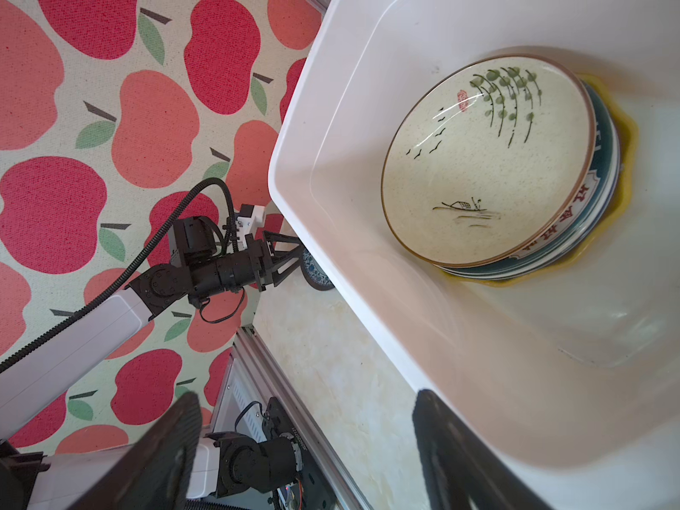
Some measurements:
Prompt: If the cream willow-painted plate at [490, 153] stays put, must the gripper move to the right to align with it?
Response: Yes.

Prompt: With the cream willow-painted plate at [490, 153] as the reference, is the yellow scalloped plate at [626, 124] to its left or right in the image?
Response: Right.

Prompt: i'm wondering: would 4 inches forward leave the fingertips short of the cream willow-painted plate at [490, 153]?
Response: Yes.

